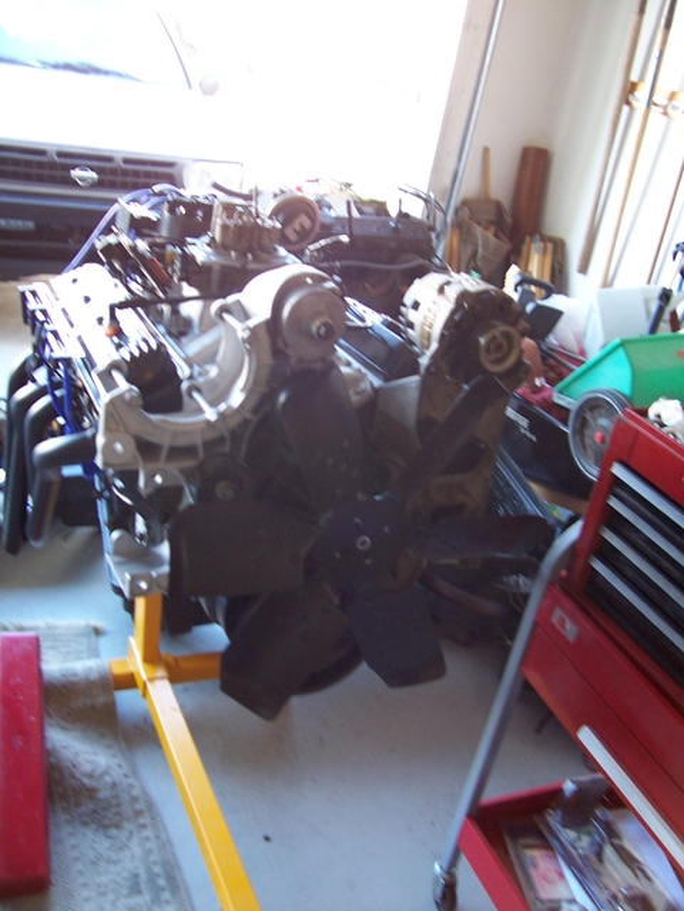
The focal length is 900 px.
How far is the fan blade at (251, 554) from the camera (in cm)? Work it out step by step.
Opposite edges: (168, 537), (316, 534)
Real size ≈ 16.2 cm
Size in pixels = √((316 − 168)² + (537 − 534)²) = 148 px
Depth = focal length × real size ÷ size in pixels = 900 × 16.2 ÷ 148 = 98.5 cm
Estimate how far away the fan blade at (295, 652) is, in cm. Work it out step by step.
Opposite edges: (224, 692), (333, 597)
Real size ≈ 17.4 cm
Size in pixels = √((333 − 224)² + (692 − 597)²) = 145 px
Depth = focal length × real size ÷ size in pixels = 900 × 17.4 ÷ 145 = 108.0 cm
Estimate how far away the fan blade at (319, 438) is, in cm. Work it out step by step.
Opposite edges: (302, 371), (346, 498)
Real size ≈ 14.6 cm
Size in pixels = √((346 − 302)² + (498 − 371)²) = 134 px
Depth = focal length × real size ÷ size in pixels = 900 × 14.6 ÷ 134 = 98.1 cm
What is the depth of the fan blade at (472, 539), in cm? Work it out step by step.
Opposite edges: (413, 542), (552, 535)
Real size ≈ 17.7 cm
Size in pixels = √((552 − 413)² + (542 − 535)²) = 139 px
Depth = focal length × real size ÷ size in pixels = 900 × 17.7 ÷ 139 = 114.6 cm
